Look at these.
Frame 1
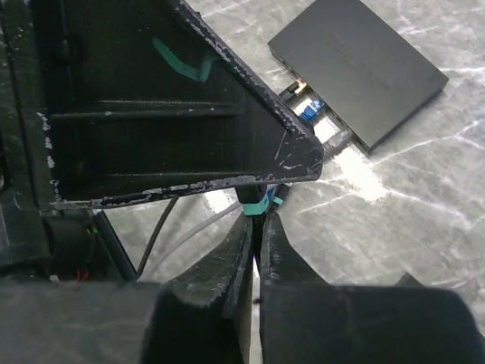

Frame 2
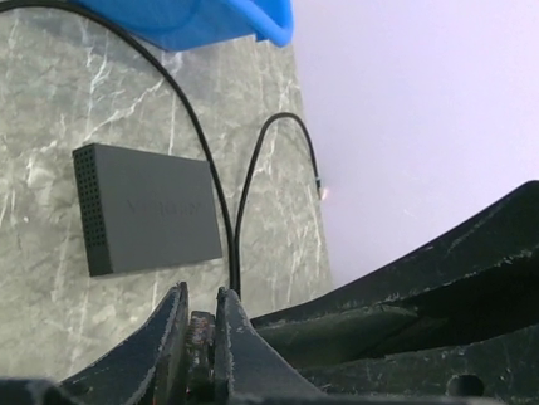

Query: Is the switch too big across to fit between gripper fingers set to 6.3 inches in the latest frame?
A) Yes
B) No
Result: B)
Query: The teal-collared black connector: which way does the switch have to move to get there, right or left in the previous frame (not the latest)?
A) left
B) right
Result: A)
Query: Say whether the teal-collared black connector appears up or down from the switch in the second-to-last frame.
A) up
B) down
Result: B)
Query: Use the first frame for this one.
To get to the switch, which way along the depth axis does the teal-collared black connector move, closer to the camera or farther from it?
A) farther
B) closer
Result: A)
